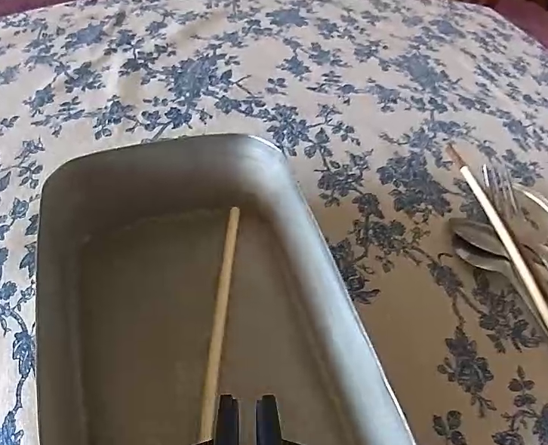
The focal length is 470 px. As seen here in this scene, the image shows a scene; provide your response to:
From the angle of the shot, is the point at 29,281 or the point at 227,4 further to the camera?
the point at 227,4

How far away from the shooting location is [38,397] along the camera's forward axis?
5.36 inches

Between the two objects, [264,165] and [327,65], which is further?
[327,65]

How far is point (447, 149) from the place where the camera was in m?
0.357

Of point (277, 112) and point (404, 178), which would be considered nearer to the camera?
point (404, 178)

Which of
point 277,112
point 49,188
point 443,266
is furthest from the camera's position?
point 277,112

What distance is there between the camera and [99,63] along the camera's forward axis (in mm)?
413

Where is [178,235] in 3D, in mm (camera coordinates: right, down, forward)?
(-54, 7, 262)

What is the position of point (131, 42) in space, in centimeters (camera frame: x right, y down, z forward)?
(-14.6, -19.5, 45.2)

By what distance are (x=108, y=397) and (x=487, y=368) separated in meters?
0.194

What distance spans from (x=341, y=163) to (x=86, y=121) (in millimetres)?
197

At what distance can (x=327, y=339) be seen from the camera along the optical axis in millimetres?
213

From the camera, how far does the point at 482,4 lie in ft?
2.651

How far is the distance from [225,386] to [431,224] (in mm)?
171

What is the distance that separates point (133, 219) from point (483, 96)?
1.223 feet

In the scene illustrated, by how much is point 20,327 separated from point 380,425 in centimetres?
18.3

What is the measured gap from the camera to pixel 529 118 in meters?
0.428

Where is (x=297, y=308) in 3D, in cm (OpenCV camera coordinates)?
(1.2, 4.4, 23.6)

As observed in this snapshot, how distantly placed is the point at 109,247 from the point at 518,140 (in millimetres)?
364

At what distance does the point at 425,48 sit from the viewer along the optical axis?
0.510 metres

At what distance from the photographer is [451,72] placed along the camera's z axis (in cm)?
47.0

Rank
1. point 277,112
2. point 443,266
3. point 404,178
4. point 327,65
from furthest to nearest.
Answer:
point 327,65 → point 277,112 → point 404,178 → point 443,266

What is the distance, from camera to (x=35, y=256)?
0.575ft
